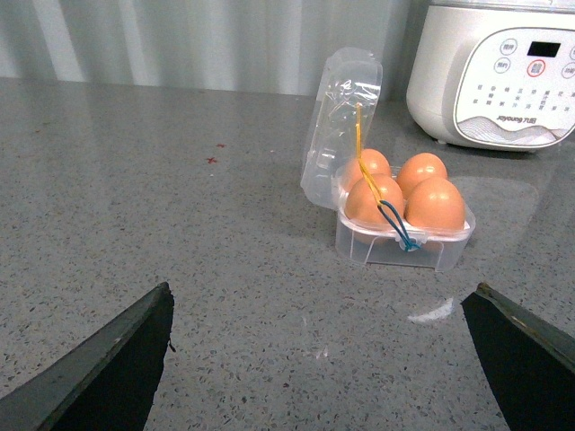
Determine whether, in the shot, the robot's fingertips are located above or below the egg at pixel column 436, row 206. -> Below
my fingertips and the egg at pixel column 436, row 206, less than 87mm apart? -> No
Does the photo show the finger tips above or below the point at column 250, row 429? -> Above
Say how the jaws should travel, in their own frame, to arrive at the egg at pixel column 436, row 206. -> 95mm to the right / 46mm down / 142mm forward
